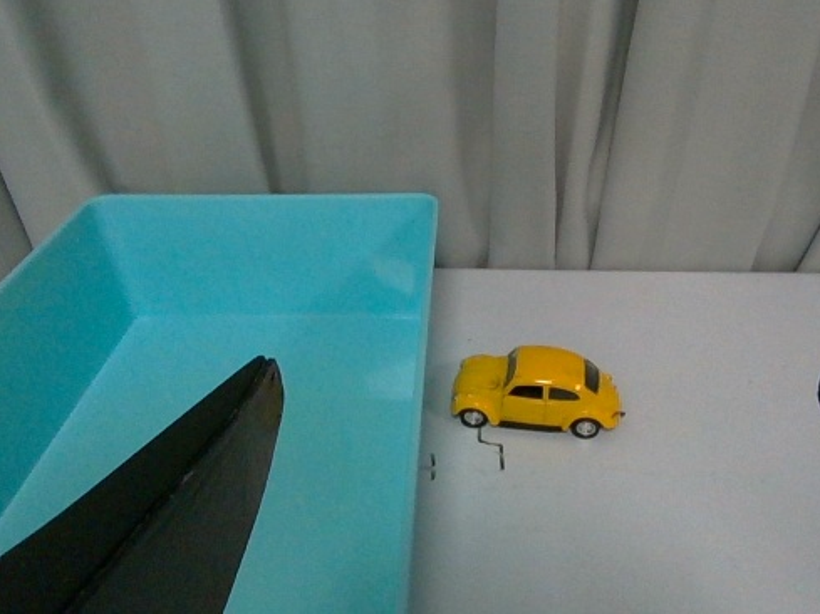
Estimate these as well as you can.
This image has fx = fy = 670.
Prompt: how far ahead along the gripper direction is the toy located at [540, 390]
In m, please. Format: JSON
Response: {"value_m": 0.214}

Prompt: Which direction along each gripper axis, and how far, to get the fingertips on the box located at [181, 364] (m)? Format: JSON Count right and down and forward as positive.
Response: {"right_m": -0.215, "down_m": 0.247, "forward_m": 0.273}

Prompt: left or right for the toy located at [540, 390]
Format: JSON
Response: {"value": "right"}

